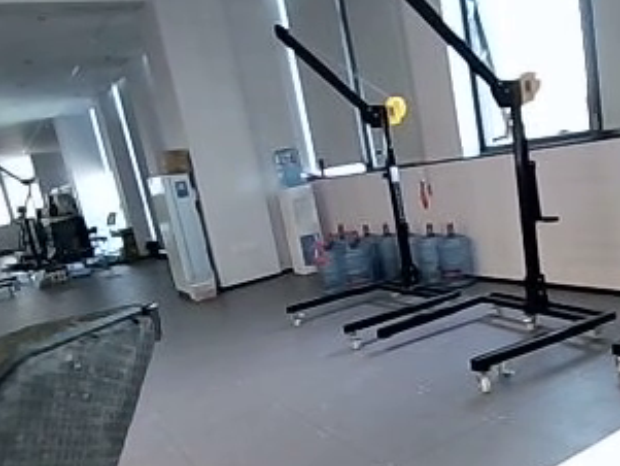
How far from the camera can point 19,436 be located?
0.073m

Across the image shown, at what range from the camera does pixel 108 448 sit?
3.58 inches

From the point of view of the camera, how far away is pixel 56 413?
0.255 feet

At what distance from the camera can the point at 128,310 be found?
0.338ft
